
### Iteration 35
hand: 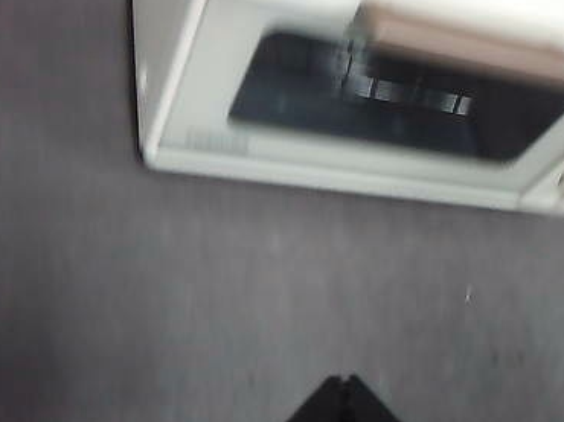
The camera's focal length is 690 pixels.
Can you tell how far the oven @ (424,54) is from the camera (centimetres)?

36.4


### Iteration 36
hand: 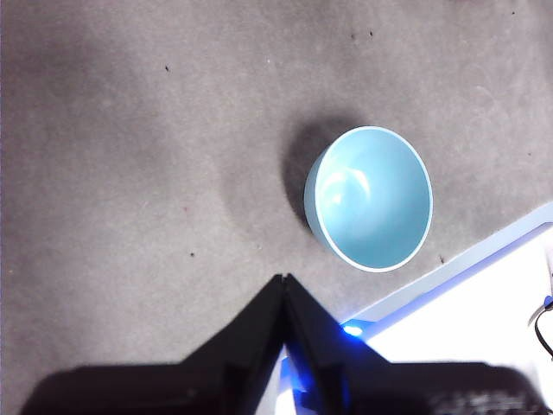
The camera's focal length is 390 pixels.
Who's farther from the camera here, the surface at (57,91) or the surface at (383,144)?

surface at (383,144)

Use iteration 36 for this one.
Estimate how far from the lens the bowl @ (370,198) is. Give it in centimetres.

37.6

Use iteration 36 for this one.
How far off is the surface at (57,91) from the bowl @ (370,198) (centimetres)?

27.2


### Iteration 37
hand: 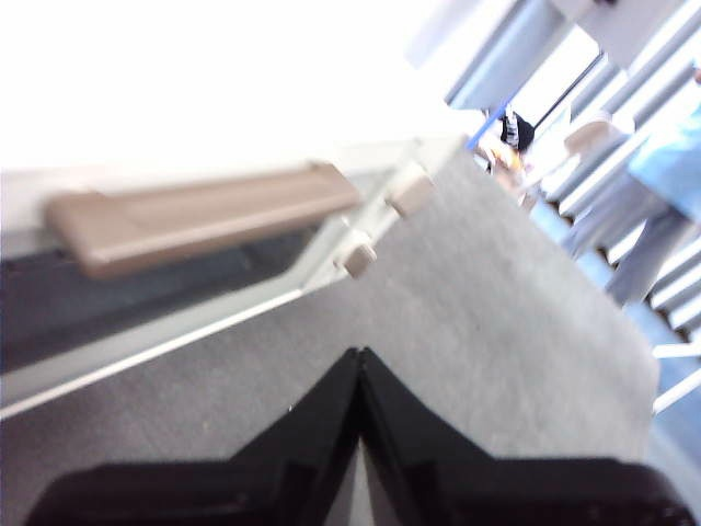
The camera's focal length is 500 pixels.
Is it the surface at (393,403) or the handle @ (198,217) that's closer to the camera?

surface at (393,403)

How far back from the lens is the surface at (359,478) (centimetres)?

37.7

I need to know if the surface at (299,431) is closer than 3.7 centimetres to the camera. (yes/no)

no

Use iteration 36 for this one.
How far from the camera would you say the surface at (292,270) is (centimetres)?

34.5

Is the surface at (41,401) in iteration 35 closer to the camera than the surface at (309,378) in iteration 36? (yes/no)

no


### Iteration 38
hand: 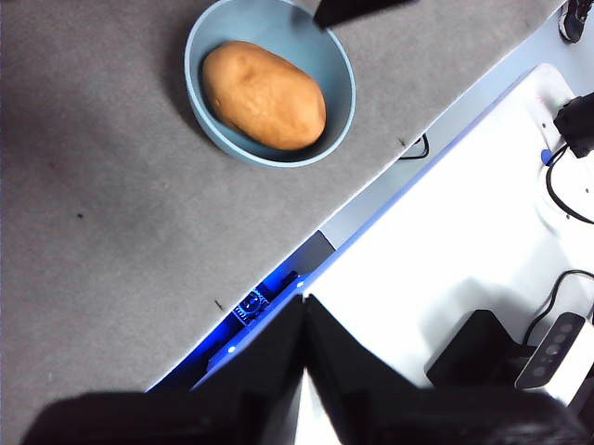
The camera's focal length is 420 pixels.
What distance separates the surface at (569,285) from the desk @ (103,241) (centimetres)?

43.9

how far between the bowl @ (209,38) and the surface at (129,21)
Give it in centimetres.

6.8

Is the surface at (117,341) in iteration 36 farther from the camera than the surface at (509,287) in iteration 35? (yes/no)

no

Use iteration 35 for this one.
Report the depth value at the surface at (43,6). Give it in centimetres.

53.5

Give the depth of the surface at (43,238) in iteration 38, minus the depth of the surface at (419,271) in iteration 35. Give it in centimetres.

-26.1

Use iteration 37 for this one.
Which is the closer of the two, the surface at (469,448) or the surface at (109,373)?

surface at (469,448)

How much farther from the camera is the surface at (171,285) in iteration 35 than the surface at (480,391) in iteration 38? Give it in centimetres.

38.7

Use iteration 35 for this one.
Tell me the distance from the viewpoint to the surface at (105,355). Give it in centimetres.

40.4

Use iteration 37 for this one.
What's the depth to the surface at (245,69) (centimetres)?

24.0

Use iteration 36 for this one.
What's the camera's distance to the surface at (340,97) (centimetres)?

38.2

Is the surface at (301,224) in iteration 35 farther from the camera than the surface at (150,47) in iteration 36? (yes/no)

yes

